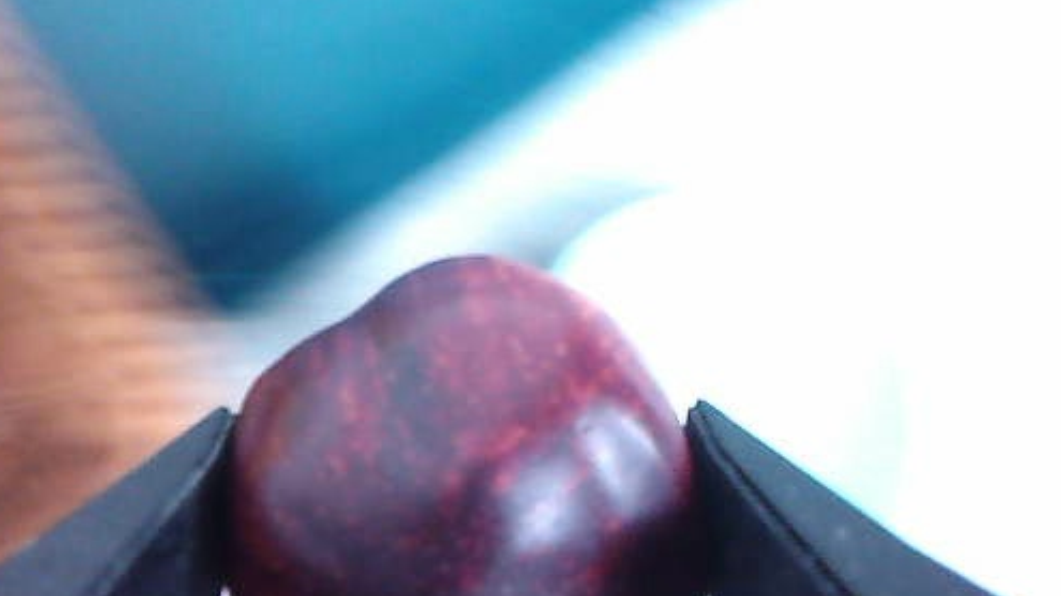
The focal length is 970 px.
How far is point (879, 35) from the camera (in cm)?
39.8
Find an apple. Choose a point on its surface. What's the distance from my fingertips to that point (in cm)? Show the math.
Where the fingertips would meet: pixel (473, 432), depth ≈ 12.3 cm
Apple: pixel (466, 528), depth ≈ 9.4 cm
Ahead = object depth - fingertip depth = 9.4 - 12.3 = -2.9 cm
Right of the fingertips ≈ -0.1 cm
Down from the fingertips ≈ 0.2 cm
Distance = √(ahead² + right² + down²) = √((-2.9)² + (-0.1)² + 0.2²) = 2.9 cm
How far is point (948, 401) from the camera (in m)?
0.350
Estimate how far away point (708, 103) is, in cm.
36.7
